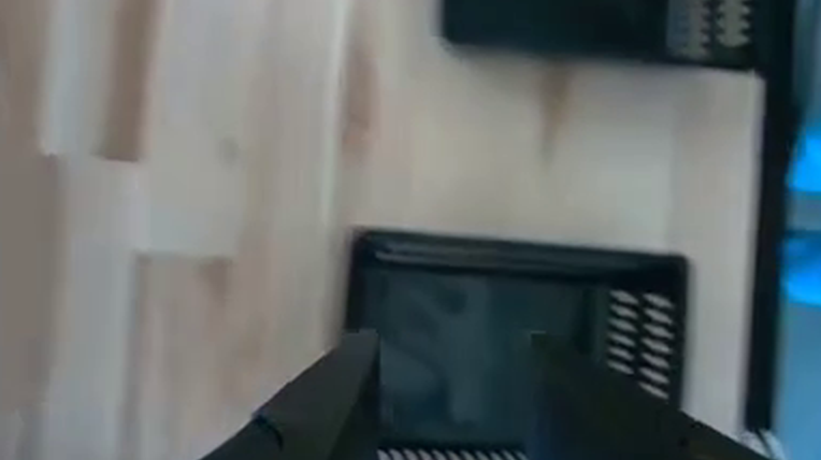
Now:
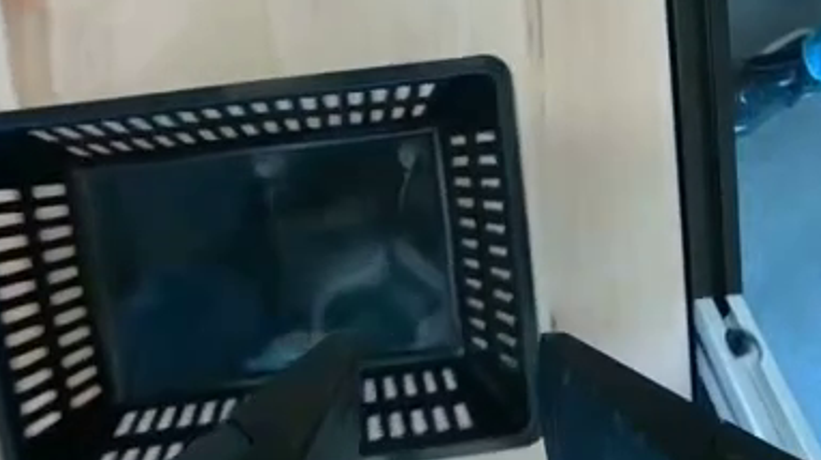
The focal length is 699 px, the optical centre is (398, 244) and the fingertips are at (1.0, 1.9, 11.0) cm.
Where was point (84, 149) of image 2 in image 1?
[388, 256]
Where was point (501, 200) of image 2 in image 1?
[670, 347]
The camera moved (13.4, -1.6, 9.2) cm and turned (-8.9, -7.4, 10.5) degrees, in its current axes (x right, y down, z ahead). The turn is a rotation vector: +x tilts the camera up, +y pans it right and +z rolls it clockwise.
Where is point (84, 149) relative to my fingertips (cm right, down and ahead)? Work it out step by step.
Match in image 1: (388, 256)
Lens distortion: small
Without the rotation = (388, 256) rotated by (8.9, 7.4, -10.5) degrees = (471, 140)
Shift in x = 471 − 84 = 387 px
Pixels from centre = 471 − 398 = 73 px
Depth = (focal length × move right − pixels from centre × move ahead) / shift = (699 × 13.4 − 73 × 9.2) / 387 = (9366.6 − 671.6) / 387 = 8695 / 387 = 22.5 cm
Right of the camera = (x − centre x) × depth / focal length = (84 − 398) × 22.5 / 699 = -10.1 cm
Down from the camera = (y − centre y) × depth / focal length = (149 − 244) × 22.5 / 699 = -3.1 cm
From the fingertips = (right, down, depth) − fingertips = (-10.1, -3.1, 22.5) − (1.0, 1.9, 11.0) = (-11.1, -5.0, 11.5) cm
Between the fingers? no
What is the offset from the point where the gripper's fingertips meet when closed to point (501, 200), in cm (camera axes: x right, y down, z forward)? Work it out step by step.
Match in image 1: (670, 347)
Lens distortion: small
Without the rotation = (670, 347) rotated by (8.9, 7.4, -10.5) degrees = (783, 178)
Shift in x = 783 − 501 = 282 px
Pixels from centre = 783 − 398 = 385 px
Depth = (focal length × move right − pixels from centre × move ahead) / shift = (699 × 13.4 − 385 × 9.2) / 282 = (9366.6 − 3542) / 282 = 5824.6 / 282 = 20.7 cm
Right of the camera = (x − centre x) × depth / focal length = (501 − 398) × 20.7 / 699 = 3.1 cm
Down from the camera = (y − centre y) × depth / focal length = (200 − 244) × 20.7 / 699 = -1.3 cm
From the fingertips = (right, down, depth) − fingertips = (3.1, -1.3, 20.7) − (1.0, 1.9, 11.0) = (2.1, -3.2, 9.7) cm
Between the fingers? no
